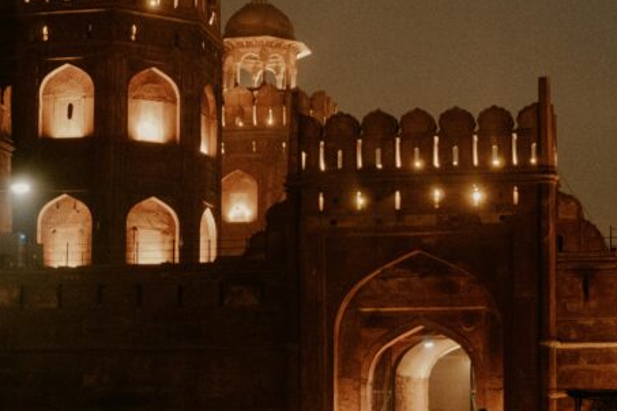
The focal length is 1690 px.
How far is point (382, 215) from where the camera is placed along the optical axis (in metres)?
28.4

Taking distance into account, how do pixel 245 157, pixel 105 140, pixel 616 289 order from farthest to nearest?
1. pixel 245 157
2. pixel 105 140
3. pixel 616 289

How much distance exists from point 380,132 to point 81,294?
232 inches

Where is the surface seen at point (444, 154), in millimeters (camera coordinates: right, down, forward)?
(2275, -854, 28305)

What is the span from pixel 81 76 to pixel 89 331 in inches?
325

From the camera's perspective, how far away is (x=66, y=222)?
35684 millimetres

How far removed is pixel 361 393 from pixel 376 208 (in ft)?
10.6

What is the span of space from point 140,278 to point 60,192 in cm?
681

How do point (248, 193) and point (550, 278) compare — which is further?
point (248, 193)

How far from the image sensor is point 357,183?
28.6m

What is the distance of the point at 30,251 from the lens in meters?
34.4

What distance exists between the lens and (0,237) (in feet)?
113

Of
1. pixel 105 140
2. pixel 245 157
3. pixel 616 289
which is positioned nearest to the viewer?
pixel 616 289

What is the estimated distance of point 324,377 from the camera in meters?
28.2

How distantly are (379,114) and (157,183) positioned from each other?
851 cm

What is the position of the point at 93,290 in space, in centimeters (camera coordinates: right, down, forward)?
(-373, 147, 2931)

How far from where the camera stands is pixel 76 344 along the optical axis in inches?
1150

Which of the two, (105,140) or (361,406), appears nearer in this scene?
(361,406)

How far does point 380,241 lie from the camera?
28441 mm

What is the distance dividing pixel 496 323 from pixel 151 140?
34.8 ft

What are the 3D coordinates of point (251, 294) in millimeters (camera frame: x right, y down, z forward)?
(-973, 1516, 28817)

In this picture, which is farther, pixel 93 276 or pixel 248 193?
pixel 248 193

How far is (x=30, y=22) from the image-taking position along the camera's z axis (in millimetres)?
35746
